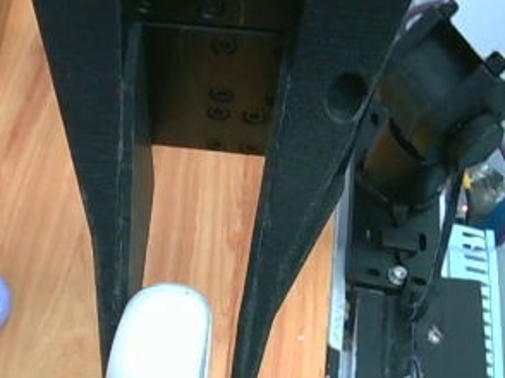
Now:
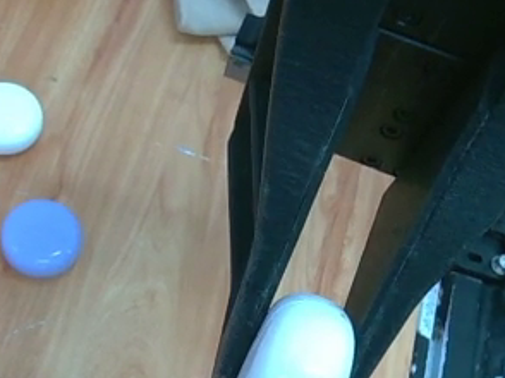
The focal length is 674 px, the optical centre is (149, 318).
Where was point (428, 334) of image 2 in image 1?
[338, 346]
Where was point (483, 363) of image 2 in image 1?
[392, 366]
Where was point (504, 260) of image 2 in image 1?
[398, 271]
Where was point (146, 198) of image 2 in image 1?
[68, 254]
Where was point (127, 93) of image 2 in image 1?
[44, 163]
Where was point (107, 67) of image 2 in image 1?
[23, 142]
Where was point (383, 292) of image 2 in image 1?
moved
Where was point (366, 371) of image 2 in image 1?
moved
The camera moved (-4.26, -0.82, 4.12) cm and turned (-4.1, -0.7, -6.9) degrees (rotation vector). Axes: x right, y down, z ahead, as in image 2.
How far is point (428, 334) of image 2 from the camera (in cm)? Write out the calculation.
Match in image 1: (338, 346)
Lens distortion: small
Corrected for the turn = (338, 346) rotated by (4.1, 0.7, 6.9) degrees = (345, 321)
Parallax in x = 345 − 428 = -83 px
Pixels from centre = 345 − 149 = 196 px
Depth = (focal length × move right − pixels from centre × move ahead) / parallax = (674 × (-4.26) − 196 × 4.12) / (-83) = (-2871.24 − 807.52) / (-83) = -3678.76 / (-83) = 44.3 cm
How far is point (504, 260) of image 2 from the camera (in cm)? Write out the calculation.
Match in image 1: (398, 271)
Lens distortion: small
Corrected for the turn = (398, 271) rotated by (4.1, 0.7, 6.9) degrees = (416, 253)
Parallax in x = 416 − 504 = -88 px
Pixels from centre = 416 − 149 = 267 px
Depth = (focal length × move right − pixels from centre × move ahead) / parallax = (674 × (-4.26) − 267 × 4.12) / (-88) = (-2871.24 − 1100.04) / (-88) = -3971.28 / (-88) = 45.1 cm
